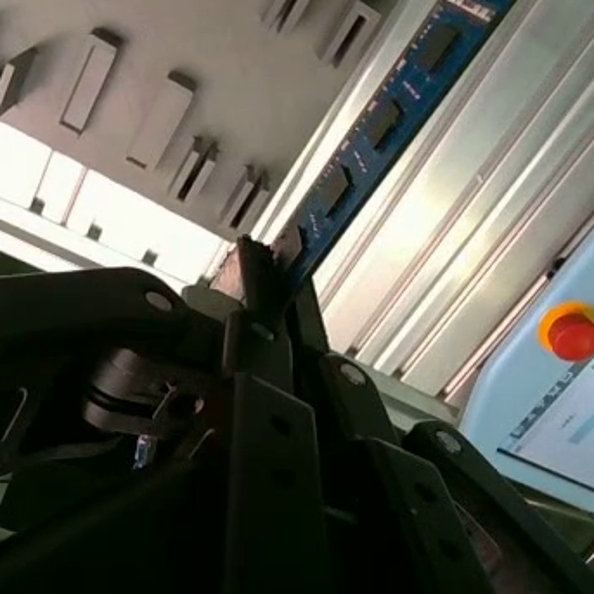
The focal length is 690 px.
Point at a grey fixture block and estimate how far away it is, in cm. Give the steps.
Pixel: (103, 45)
Endpoints: (73, 131), (106, 32)
Size in pixels = √((106 − 73)² + (131 − 32)²) = 104 px
True size ≈ 5.7 cm
Depth = focal length × true size / size in pixels = 690 × 5.7 / 104 = 37.8 cm
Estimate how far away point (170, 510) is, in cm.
8.3
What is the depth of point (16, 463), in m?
0.099
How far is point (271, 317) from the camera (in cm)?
13.3
